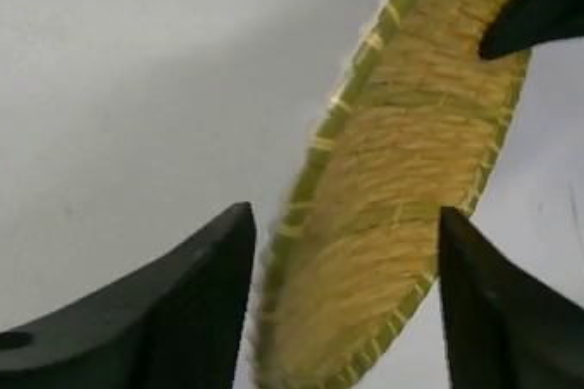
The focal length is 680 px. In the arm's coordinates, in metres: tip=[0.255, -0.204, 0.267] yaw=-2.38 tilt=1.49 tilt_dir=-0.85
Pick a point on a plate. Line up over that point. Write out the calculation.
Plate: at (416, 152)
Spot straight below the gripper: (284, 262)
Gap right in the image ≈ 0.061 m
Gap up in the image ≈ 0.071 m
Image right, in the arm's axes = (cos(yaw), sin(yaw)) = (cos(-2.38), sin(-2.38)) = (-0.724, -0.690)
Image up, in the arm's axes = (-sin(yaw), cos(yaw)) = (0.690, -0.724)
Move = gap right * image right + gap up * image up = 0.061 * (-0.724, -0.690) + 0.071 * (0.690, -0.724) = (0.005, -0.093) m
Goal = tip + move = (0.255, -0.204) + (0.005, -0.093) = (0.260, -0.297) m
Distance to move = sqrt(0.005^2 + (-0.093)^2) = 0.093 m
Already lined up (within 0.02 m)? 0.093 >= 0.02, so no
